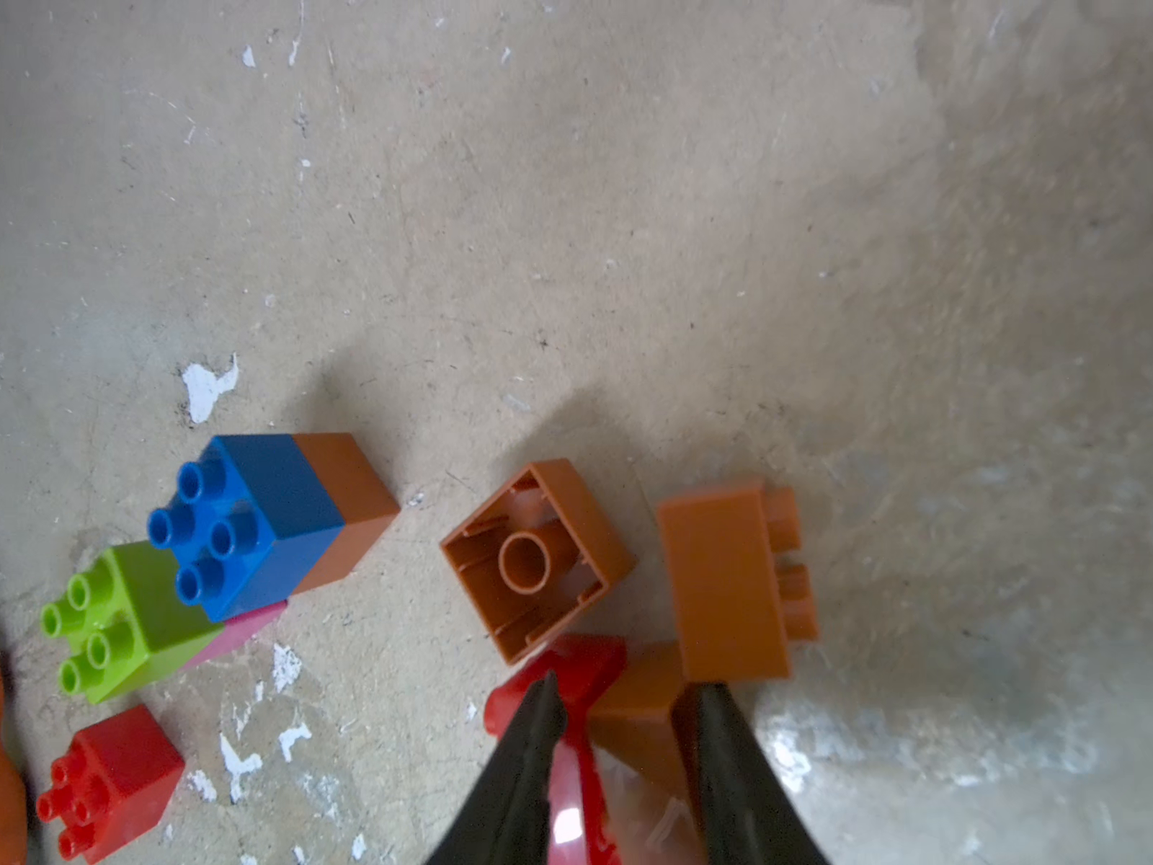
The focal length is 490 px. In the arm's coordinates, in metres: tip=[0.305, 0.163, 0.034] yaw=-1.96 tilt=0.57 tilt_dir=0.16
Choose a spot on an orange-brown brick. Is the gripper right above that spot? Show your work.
Orange-brown brick: at (638, 712)
Spot straight below the gripper: (627, 707)
Error right in the picture ≈ 0.003 m
Error up in the picture ≈ 0.000 m
Picture right, in the arm's axes = (cos(yaw), sin(yaw)) = (cos(-1.96), sin(-1.96)) = (-0.379, -0.925)
Picture up, in the arm's axes = (-sin(yaw), cos(yaw)) = (0.925, -0.379)
Move = error right · picture right + error up · picture up = 0.003 · (-0.379, -0.925) + 0.000 · (0.925, -0.379) = (-0.001, -0.003) m
Target = tip + move = (0.305, 0.163) + (-0.001, -0.003) = (0.304, 0.160) m
Distance to move = √((-0.001)² + (-0.003)²) = 0.003 m
Lined up (within 0.02 m)? 0.003 < 0.02, so yes
